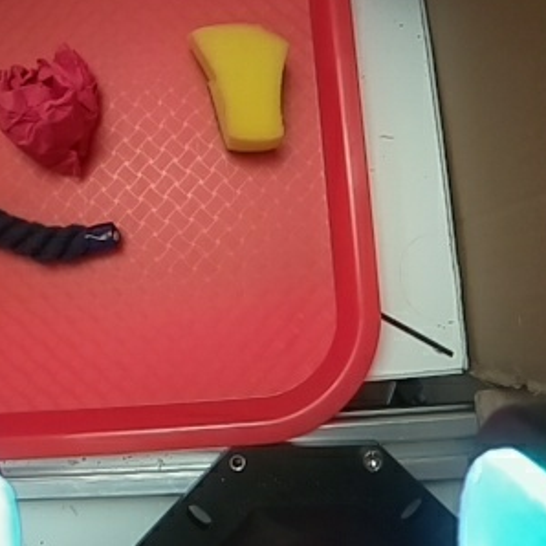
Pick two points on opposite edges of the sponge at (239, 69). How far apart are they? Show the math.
Actual span ≈ 6.3 cm
Endpoints: (239, 24), (239, 151)
Span in pixels = 151 − 24 = 127 px
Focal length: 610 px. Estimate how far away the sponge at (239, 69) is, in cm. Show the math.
Depth = focal length × actual span / span in pixels = 610 × 6.3 / 127 = 30.3 cm
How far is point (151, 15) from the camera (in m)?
0.314
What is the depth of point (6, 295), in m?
0.303
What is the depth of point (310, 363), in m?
0.299
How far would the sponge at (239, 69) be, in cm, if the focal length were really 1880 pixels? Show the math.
Depth = focal length × actual span / span in pixels = 1880 × 6.3 / 127 = 93.3 cm
